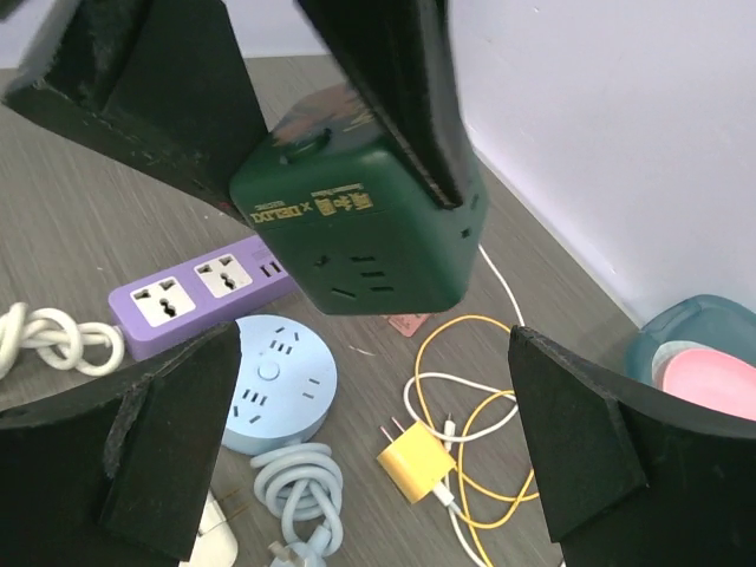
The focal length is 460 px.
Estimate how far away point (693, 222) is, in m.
0.500
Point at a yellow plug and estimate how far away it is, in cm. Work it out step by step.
Location: (416, 460)
Opposite edges: (389, 473), (435, 437)
Size in pixels = sqrt((435 - 389)**2 + (473 - 437)**2) = 58 px
Real size ~ 4.3 cm
Distance = focal length * real size / size in pixels = 460 * 4.3 / 58 = 34.1 cm
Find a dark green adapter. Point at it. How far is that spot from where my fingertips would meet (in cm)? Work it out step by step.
Where the fingertips would meet: pixel (371, 339), depth ~ 14.9 cm
Dark green adapter: pixel (350, 223), depth ~ 11.6 cm
Forward = object depth - fingertip depth = 11.6 - 14.9 = -3.3 cm
Right of the fingertips ~ -0.5 cm
Down from the fingertips ~ -3.3 cm
Straight-line distance = sqrt(forward**2 + right**2 + down**2) = sqrt((-3.3)**2 + (-0.5)**2 + (-3.3)**2) = 4.7 cm
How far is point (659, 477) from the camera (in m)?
0.068
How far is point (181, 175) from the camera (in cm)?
12.3
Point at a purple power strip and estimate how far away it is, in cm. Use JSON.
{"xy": [167, 307], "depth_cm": 33.1}
